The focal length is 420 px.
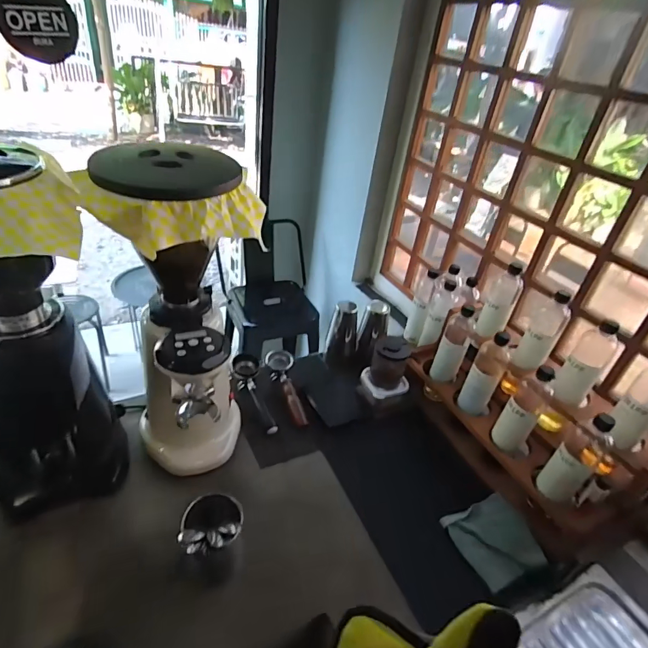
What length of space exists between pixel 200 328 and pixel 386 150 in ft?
3.208

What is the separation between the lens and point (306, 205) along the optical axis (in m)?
1.764

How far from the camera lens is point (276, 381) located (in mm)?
1076

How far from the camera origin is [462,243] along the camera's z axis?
3.953 feet

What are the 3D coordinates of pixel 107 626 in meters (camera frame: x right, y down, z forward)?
(-0.334, 0.466, 0.642)

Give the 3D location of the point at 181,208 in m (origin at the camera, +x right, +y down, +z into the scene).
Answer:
(-0.188, -0.152, 0.548)

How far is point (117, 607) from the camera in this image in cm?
66.0

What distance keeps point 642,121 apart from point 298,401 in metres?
0.901

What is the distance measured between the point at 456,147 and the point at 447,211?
0.582 feet

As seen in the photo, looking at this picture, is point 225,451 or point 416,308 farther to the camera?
point 416,308

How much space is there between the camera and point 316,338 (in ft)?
5.375

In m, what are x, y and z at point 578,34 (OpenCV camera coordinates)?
(0.530, -0.604, 0.870)

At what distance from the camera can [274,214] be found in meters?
1.769

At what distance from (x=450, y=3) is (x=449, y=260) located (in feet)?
2.260

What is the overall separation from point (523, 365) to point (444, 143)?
675mm

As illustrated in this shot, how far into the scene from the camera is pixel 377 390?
1031 mm

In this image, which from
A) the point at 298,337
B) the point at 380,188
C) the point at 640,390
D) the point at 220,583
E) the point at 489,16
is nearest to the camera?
the point at 220,583

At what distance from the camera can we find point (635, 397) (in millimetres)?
805

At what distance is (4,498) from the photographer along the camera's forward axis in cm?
75.0

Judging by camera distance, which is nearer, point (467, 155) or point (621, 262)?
point (621, 262)

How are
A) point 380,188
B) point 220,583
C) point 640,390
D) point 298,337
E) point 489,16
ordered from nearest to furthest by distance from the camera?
point 220,583 < point 640,390 < point 489,16 < point 380,188 < point 298,337

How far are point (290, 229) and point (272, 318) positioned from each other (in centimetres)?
46.0

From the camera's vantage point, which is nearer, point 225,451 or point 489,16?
point 225,451
